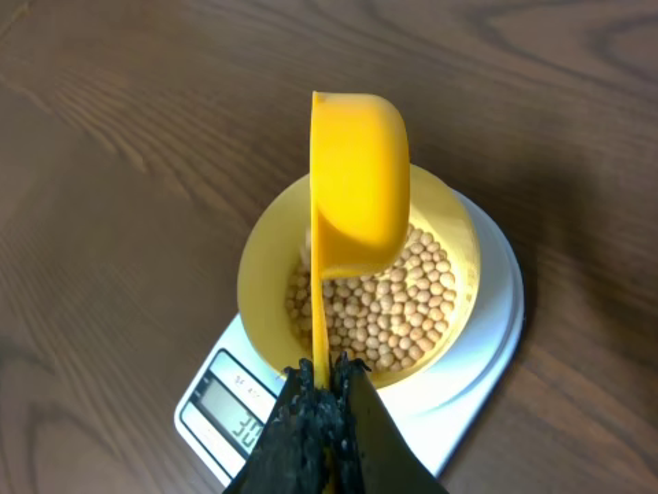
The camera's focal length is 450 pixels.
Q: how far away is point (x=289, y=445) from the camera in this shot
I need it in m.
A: 0.067
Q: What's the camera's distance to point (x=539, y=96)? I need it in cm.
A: 30.7
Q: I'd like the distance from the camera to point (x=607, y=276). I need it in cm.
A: 24.7
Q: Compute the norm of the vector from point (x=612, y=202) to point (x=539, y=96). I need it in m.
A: 0.091
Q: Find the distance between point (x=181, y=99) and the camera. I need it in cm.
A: 44.8
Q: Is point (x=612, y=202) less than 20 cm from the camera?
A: Nope.
